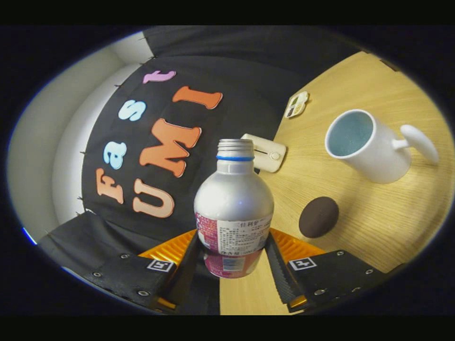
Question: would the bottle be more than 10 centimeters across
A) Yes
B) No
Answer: B) No

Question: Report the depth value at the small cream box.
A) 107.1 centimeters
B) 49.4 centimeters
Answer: B) 49.4 centimeters

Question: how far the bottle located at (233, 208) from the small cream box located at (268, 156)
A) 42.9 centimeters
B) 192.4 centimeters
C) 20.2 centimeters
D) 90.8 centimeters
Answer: A) 42.9 centimeters

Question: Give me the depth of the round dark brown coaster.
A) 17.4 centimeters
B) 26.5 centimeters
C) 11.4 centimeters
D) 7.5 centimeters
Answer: B) 26.5 centimeters

